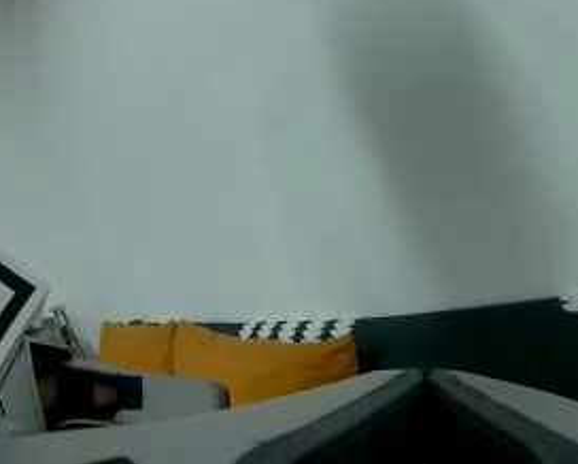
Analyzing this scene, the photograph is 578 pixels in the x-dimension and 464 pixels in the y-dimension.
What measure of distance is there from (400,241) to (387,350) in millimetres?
178

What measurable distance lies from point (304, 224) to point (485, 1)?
0.454 m

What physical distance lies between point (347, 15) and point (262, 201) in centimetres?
35.8

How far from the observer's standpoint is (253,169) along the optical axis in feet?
2.069

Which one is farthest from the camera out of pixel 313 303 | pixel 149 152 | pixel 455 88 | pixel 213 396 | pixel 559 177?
pixel 149 152

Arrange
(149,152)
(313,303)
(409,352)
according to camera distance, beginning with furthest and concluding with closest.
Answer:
(149,152), (313,303), (409,352)

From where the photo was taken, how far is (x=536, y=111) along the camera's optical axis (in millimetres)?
297

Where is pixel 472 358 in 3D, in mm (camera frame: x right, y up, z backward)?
(243, -186, -384)

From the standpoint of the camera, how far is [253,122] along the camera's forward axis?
601 millimetres

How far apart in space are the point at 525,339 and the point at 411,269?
8.07 inches

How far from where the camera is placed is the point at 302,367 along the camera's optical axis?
477 mm

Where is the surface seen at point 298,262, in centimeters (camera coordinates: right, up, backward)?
(1.7, -5.8, -62.6)

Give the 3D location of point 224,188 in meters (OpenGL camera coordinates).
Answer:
(-0.135, 0.088, -0.699)

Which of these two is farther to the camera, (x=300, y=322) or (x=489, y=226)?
(x=300, y=322)

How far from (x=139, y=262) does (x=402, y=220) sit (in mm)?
885

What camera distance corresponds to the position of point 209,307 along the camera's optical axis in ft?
2.831

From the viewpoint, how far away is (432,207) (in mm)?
427

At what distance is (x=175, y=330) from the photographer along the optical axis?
0.866 metres

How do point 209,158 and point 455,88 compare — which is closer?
point 455,88

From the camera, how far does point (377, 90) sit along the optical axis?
1.419ft

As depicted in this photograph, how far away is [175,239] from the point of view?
87.6cm

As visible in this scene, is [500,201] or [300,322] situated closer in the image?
[500,201]

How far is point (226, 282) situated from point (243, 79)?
43.6 cm
